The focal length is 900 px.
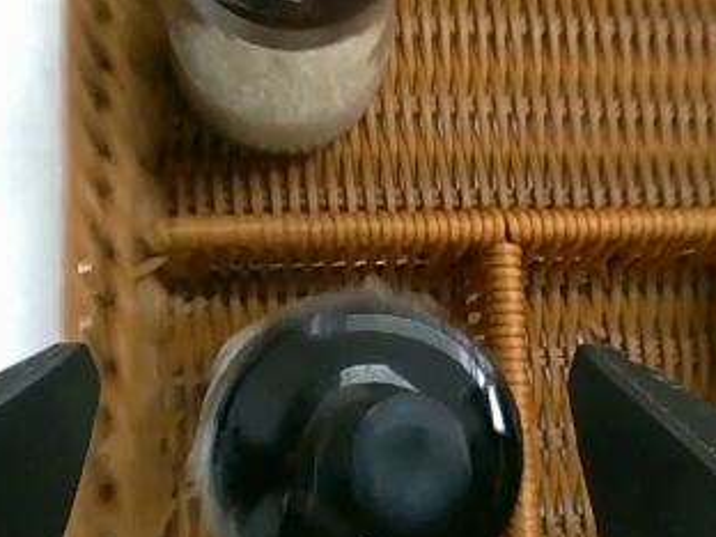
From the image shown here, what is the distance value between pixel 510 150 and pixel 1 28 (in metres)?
0.163

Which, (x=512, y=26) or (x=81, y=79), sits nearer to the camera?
(x=81, y=79)

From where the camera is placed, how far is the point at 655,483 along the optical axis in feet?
0.357

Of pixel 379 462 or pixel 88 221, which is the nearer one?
pixel 379 462

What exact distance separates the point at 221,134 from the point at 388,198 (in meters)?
0.054

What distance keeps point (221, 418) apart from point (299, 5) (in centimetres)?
7.4

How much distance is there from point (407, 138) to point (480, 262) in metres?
0.066

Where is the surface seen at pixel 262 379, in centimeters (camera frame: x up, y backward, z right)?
(-1.9, -15.1, -1.6)

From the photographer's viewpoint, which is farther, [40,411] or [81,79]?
[81,79]

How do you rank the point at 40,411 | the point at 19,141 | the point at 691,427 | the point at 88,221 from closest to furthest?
1. the point at 691,427
2. the point at 40,411
3. the point at 88,221
4. the point at 19,141

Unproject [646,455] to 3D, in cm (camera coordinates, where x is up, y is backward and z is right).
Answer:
(-2.4, -11.3, 3.6)

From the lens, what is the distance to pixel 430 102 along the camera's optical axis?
27.8cm

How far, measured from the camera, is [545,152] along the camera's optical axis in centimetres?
28.0

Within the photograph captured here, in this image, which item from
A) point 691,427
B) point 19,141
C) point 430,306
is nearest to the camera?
point 691,427

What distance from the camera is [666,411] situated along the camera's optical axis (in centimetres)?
10.9

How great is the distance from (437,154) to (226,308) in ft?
0.261

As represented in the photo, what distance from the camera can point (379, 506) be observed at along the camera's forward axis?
0.120 m

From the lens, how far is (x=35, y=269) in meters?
0.267

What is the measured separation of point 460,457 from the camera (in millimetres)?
123

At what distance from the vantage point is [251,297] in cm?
26.1

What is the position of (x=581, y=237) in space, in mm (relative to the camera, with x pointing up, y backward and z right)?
(8, -222, 56)

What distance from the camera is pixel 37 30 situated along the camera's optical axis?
27.8cm

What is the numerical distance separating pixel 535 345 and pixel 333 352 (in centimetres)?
13.2
